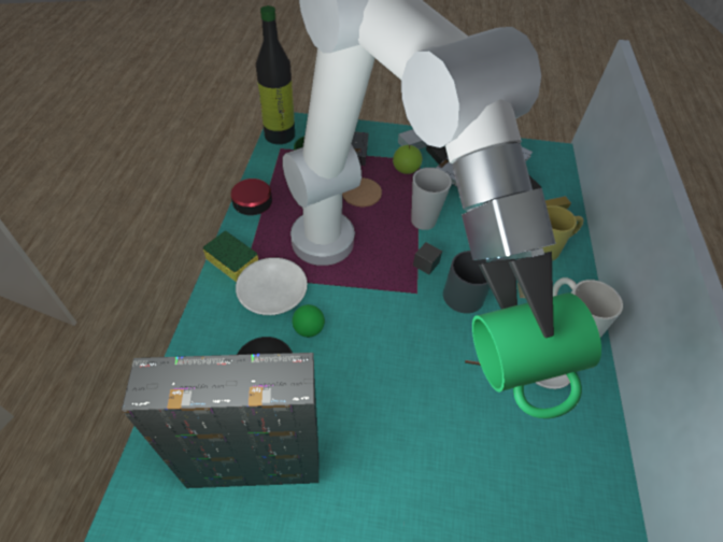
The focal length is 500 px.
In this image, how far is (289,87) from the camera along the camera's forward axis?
1.105 meters

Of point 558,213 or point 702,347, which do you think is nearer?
point 702,347

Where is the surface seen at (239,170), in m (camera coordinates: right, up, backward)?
(-0.526, 0.432, -2.124)

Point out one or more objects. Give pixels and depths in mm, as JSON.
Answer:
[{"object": "ball", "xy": [308, 321], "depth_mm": 834}, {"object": "sponge", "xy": [229, 255], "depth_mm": 931}, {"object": "cube", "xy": [427, 258], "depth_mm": 947}, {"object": "bottle", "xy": [274, 83], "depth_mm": 1072}]

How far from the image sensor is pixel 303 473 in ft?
2.247

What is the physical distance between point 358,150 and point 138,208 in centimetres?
119.8

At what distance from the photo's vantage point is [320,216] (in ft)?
2.953

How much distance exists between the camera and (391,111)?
243.5 cm

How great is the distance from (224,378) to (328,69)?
1.273 ft

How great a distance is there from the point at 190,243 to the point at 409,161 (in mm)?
1071

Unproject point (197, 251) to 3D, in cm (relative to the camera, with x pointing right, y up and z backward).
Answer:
(-61.3, 7.5, -183.8)

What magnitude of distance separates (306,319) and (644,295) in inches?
21.29

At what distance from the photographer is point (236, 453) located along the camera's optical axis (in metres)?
0.604

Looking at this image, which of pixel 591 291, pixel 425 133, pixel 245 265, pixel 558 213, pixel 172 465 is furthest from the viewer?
pixel 558 213

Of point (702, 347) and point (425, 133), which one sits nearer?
point (425, 133)

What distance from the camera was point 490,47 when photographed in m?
0.484

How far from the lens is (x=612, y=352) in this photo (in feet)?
2.912

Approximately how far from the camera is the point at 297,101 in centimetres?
245.3
